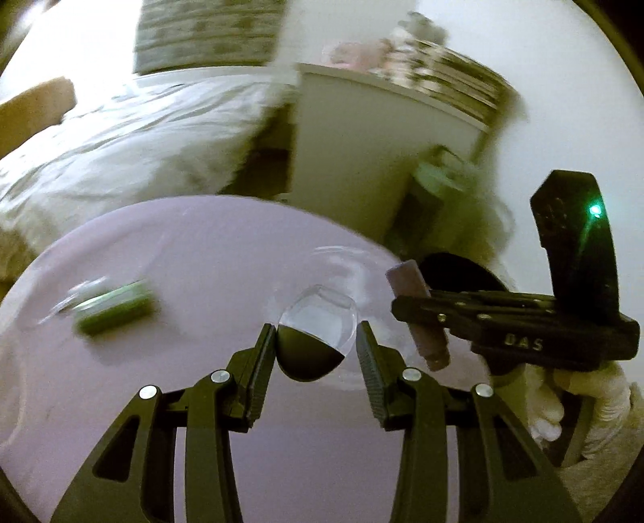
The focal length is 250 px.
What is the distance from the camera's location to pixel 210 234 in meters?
0.255

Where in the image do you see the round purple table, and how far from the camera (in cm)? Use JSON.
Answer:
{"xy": [209, 250], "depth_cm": 24.0}

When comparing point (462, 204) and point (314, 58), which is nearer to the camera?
point (462, 204)

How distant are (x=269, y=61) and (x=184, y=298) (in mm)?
1804

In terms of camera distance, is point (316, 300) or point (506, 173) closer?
point (316, 300)

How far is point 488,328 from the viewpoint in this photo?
3.63 inches

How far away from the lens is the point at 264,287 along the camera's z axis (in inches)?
8.82

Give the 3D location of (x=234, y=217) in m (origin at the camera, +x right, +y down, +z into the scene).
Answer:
(-0.100, -0.062, 0.283)

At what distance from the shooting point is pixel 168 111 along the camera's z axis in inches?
39.85

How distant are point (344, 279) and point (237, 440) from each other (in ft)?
0.581

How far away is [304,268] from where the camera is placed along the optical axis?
25.0 centimetres

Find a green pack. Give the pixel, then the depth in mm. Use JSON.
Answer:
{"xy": [115, 308], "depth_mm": 152}

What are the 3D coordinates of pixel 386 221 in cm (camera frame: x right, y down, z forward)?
(23.9, -16.2, 81.9)

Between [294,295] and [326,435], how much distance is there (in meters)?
0.125

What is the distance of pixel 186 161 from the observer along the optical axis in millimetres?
561

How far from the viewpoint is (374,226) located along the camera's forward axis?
33.00 inches

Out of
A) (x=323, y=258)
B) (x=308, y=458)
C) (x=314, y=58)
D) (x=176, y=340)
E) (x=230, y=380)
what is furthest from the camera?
(x=314, y=58)

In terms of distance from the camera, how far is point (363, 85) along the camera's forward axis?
50.1 cm

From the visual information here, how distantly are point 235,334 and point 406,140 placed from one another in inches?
26.64
